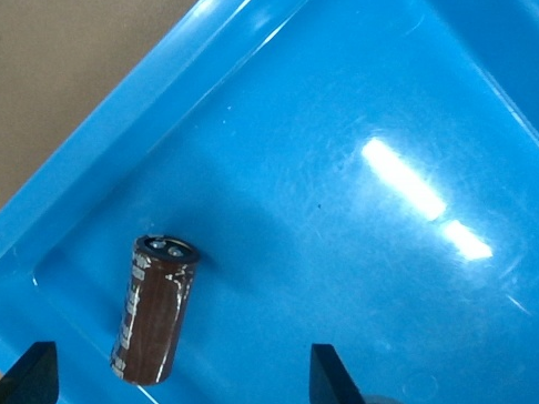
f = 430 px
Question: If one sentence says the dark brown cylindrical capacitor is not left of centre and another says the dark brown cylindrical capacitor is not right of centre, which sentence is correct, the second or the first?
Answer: the second

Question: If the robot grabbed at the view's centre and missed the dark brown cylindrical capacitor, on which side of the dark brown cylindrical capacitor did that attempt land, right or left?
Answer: right

